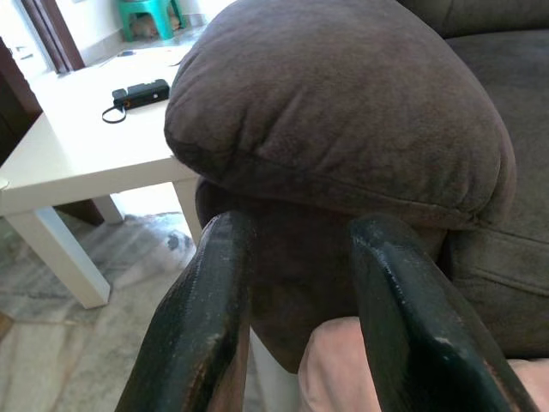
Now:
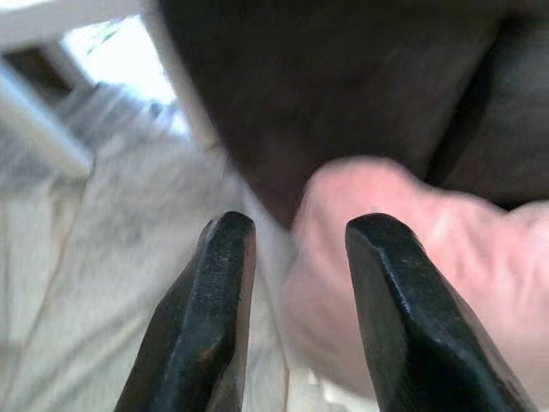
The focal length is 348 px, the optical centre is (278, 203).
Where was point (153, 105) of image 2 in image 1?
[172, 237]
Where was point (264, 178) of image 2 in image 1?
[271, 325]
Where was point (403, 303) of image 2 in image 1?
on the gripper
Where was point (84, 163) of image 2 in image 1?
[101, 293]
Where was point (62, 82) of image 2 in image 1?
[94, 216]
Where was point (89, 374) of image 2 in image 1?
out of view
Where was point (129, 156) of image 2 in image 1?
[144, 286]
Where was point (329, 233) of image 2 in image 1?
[329, 386]
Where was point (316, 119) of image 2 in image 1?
[315, 283]
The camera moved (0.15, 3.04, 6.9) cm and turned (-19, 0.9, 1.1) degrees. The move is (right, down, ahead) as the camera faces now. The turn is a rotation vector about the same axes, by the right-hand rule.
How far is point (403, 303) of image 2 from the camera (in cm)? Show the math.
Same point in image 1: it moves with the camera, so can't triangulate
Depth ~ 6.0 cm
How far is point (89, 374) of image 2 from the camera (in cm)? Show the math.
Same point in image 1: out of view, so can't triangulate
Depth ~ 54.0 cm
